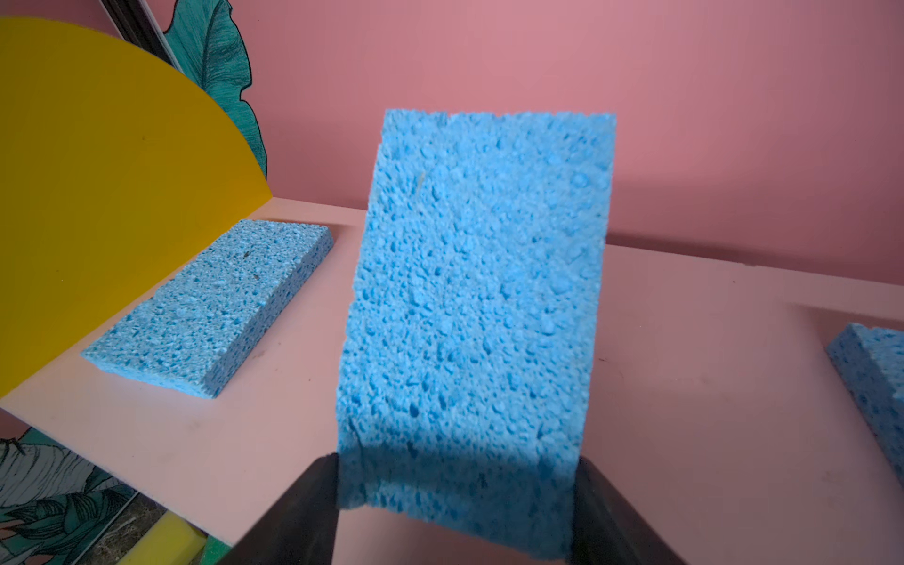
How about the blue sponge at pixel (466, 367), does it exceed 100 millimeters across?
no
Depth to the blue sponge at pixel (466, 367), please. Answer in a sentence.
The blue sponge at pixel (466, 367) has a depth from the camera of 8.6 centimeters.
